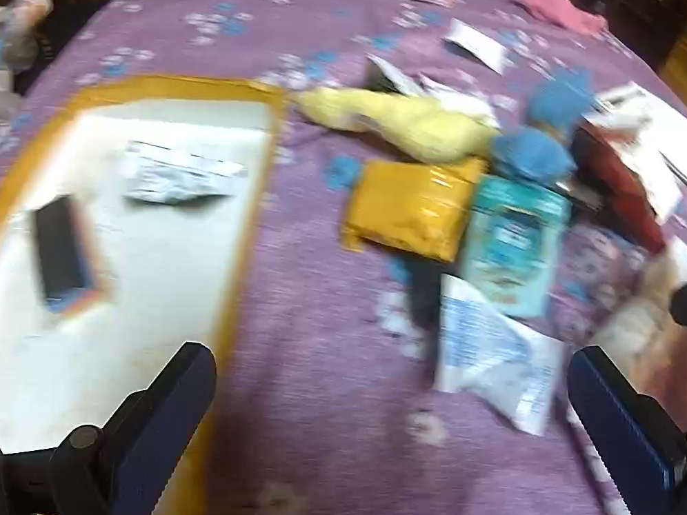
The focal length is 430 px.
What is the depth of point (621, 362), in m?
0.201
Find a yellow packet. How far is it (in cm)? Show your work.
Position in the image: (410, 211)
Opposite edges: (352, 194), (468, 211)
Apparent size = √((468 − 352)² + (211 − 194)²) = 117 px
Physical size ≈ 7.0 cm
Distance = focal length × physical size / apparent size = 430 × 7.0 / 117 = 25.7 cm
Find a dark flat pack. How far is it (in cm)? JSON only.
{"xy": [63, 253], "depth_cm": 18.9}
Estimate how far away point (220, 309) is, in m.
0.216
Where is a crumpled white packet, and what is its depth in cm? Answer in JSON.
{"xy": [176, 176], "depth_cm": 25.4}
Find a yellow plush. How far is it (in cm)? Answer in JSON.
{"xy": [410, 120], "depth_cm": 28.9}
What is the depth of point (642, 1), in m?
2.586
